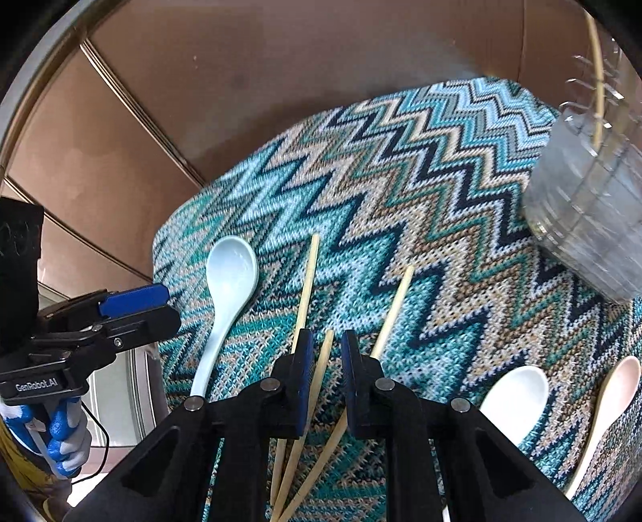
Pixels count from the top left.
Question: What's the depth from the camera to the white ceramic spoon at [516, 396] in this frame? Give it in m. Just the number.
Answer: 0.099

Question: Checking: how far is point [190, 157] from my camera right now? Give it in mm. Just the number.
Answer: 236

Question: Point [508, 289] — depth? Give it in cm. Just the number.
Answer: 12.9

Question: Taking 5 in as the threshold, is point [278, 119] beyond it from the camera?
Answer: yes

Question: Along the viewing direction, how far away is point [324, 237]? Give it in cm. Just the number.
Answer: 17.5

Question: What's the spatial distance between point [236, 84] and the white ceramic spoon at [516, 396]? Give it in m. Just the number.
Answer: 0.347

